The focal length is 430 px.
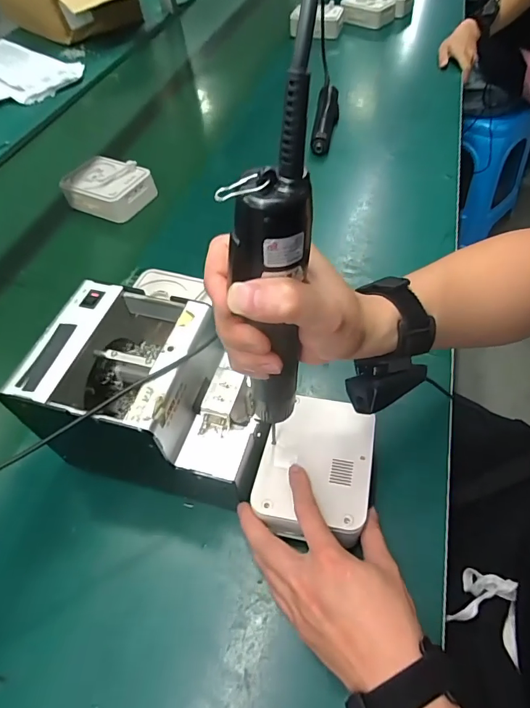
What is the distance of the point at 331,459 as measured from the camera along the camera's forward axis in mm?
390

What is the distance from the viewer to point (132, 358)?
368 millimetres

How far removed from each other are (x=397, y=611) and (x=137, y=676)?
0.717 feet

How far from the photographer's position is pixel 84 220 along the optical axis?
76.7cm

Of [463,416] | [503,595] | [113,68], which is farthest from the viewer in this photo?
[113,68]

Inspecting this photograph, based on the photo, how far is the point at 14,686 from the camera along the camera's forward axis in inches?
14.28

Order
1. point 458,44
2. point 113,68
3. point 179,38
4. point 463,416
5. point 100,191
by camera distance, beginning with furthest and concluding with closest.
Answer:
point 179,38 → point 113,68 → point 458,44 → point 100,191 → point 463,416

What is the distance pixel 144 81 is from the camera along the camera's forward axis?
1109mm

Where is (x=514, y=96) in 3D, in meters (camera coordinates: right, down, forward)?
(0.796, -0.814, 1.287)

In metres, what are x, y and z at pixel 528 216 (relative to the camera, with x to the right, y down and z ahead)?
(1.215, -0.629, 1.863)

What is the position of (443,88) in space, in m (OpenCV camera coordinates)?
(0.406, -0.596, 0.928)

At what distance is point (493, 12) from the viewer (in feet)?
3.002

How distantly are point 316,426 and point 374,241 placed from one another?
1.129 feet

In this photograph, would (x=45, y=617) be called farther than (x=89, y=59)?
No

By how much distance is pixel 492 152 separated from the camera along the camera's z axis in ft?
4.514

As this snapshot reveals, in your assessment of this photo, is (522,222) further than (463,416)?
Yes

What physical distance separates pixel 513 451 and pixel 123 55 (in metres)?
1.244

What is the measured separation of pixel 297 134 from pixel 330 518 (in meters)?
0.286

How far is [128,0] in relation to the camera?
3.866 feet

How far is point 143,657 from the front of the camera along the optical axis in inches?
14.47

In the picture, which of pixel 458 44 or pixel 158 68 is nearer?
pixel 458 44

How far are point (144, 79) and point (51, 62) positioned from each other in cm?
20.5

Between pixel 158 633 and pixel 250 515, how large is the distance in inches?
4.87
